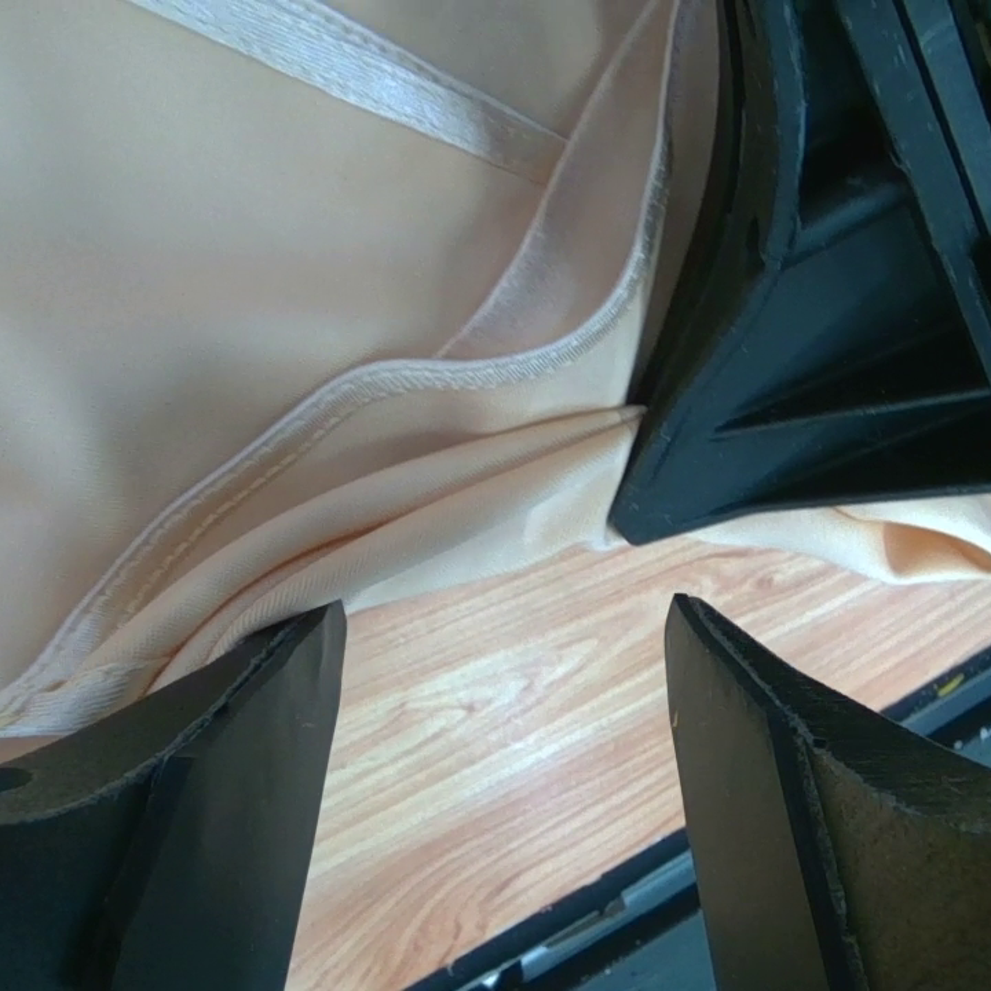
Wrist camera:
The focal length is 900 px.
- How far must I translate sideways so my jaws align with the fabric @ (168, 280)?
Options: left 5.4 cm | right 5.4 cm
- left 5.4 cm
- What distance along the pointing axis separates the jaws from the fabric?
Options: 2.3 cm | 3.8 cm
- 3.8 cm
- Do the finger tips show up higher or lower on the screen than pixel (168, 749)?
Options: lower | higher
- higher
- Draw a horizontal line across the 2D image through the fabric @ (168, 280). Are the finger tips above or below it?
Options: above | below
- below
